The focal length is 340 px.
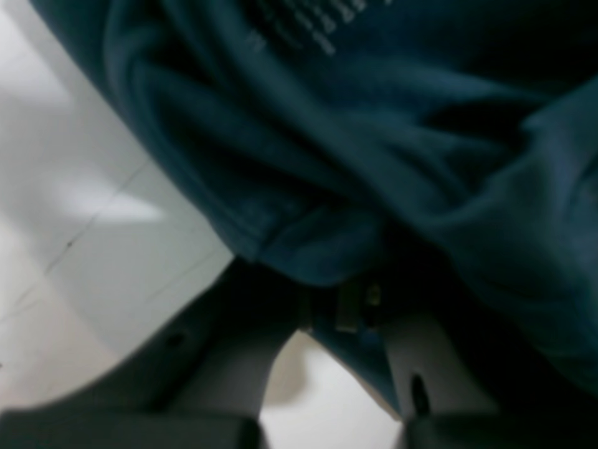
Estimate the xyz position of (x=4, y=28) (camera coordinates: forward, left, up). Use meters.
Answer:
(0.100, 0.079, 0.053)

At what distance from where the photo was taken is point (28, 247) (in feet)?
0.348

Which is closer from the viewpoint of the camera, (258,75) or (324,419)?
(258,75)

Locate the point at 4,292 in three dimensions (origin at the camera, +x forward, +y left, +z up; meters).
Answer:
(0.106, 0.084, -0.020)

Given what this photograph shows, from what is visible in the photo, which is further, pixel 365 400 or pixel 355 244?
pixel 365 400

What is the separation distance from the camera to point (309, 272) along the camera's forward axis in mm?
88

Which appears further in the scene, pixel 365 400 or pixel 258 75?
pixel 365 400

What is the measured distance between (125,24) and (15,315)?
3.46 inches

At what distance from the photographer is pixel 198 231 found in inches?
4.34

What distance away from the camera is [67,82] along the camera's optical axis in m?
0.103

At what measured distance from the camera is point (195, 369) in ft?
0.186

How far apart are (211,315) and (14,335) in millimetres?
79

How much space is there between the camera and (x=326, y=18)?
96mm

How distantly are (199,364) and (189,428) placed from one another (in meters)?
0.017

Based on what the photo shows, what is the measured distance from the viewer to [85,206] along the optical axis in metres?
0.106

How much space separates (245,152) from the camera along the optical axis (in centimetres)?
9.3

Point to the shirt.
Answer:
(586, 212)

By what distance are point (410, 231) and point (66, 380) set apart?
0.112 meters
